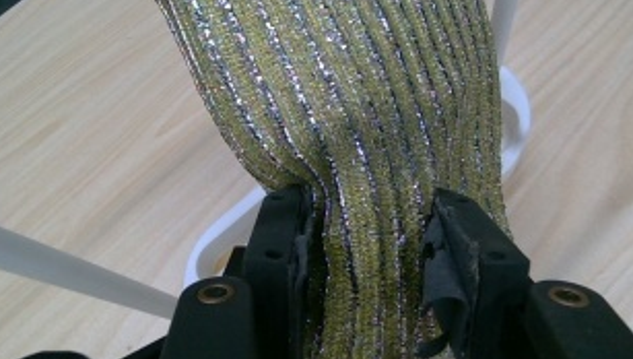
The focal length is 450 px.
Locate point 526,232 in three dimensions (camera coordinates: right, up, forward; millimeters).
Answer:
(90, -22, 187)

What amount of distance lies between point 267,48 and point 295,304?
49 mm

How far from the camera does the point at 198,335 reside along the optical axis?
6.0 centimetres

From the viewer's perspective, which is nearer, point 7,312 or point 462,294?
point 462,294

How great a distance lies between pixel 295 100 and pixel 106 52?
0.237m

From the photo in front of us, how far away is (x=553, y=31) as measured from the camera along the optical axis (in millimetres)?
229

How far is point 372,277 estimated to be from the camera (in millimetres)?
92

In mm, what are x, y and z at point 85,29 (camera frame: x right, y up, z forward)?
(-148, 96, 293)

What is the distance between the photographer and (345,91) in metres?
0.089

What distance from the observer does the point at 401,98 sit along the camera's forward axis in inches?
3.67

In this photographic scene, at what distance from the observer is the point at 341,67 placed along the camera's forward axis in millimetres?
89

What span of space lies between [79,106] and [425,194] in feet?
0.783

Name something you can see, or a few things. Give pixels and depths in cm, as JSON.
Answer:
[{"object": "ribbed gold-and-silver glittery cloth", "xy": [345, 110], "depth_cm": 8.9}]

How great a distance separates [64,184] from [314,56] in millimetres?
207

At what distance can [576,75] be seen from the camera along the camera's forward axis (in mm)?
215

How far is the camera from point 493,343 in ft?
0.246

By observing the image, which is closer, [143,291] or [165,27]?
[143,291]

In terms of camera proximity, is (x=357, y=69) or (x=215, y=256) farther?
(x=215, y=256)
